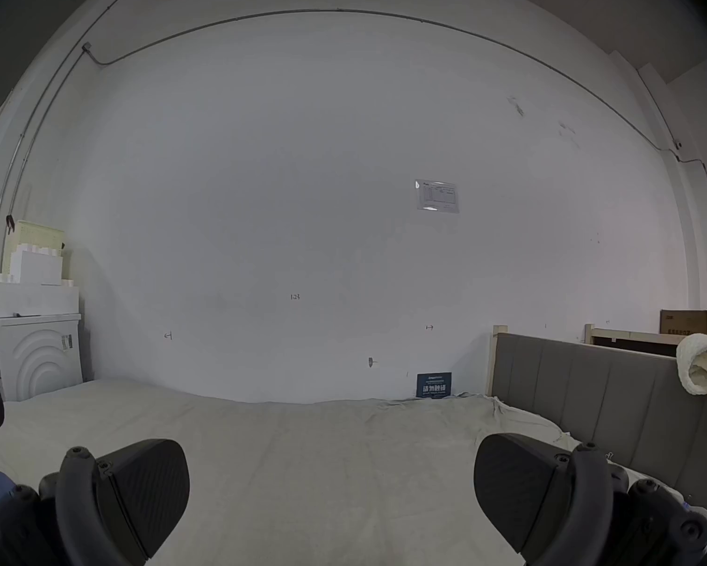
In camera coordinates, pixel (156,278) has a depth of 108.9cm.
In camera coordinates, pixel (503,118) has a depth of 136.5cm.
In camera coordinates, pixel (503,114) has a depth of 136.9cm.
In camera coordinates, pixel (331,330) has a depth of 114.6cm.
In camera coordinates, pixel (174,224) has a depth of 112.4cm.
